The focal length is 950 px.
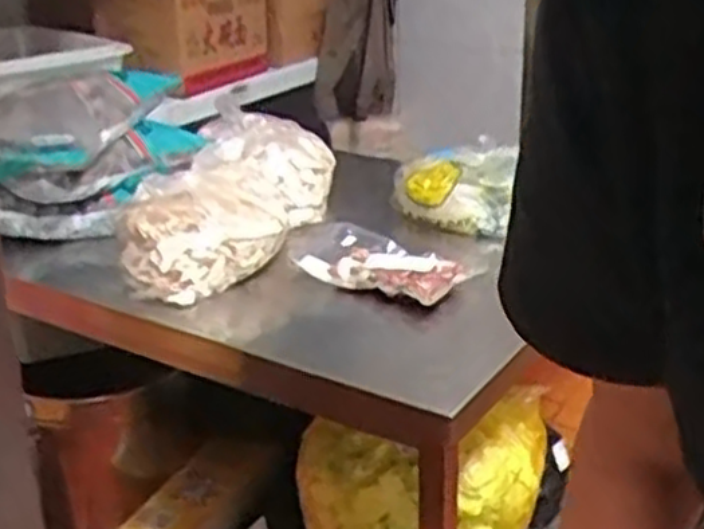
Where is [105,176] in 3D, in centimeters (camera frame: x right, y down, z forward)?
(-43.2, -15.4, 168.1)

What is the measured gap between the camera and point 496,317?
1.402m

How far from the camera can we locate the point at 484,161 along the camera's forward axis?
1.769 metres

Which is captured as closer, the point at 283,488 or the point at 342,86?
the point at 283,488

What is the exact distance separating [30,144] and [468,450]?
815 millimetres

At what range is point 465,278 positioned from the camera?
4.669 ft

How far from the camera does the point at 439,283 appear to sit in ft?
4.550

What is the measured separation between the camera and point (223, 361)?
4.413ft

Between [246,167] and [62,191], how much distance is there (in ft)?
1.059

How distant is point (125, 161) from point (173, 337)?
581 mm

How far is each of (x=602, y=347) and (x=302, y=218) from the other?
128.9cm

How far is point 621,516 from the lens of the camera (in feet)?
1.488

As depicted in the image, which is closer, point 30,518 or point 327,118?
point 30,518

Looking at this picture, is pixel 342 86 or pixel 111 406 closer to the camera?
pixel 111 406

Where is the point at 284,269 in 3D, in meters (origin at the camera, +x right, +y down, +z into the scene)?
(-0.107, 0.008, 1.527)

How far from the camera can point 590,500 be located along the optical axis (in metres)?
0.463

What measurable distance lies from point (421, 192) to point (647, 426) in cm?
128.9

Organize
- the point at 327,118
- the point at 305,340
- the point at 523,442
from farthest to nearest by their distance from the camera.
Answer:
the point at 327,118
the point at 523,442
the point at 305,340

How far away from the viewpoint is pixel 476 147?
1808mm

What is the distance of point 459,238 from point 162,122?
63.1 cm

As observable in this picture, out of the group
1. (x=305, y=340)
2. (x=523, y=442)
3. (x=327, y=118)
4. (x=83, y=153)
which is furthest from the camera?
(x=327, y=118)

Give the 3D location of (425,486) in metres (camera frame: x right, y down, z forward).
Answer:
(0.098, 0.294, 1.256)

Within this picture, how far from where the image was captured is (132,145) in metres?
1.779
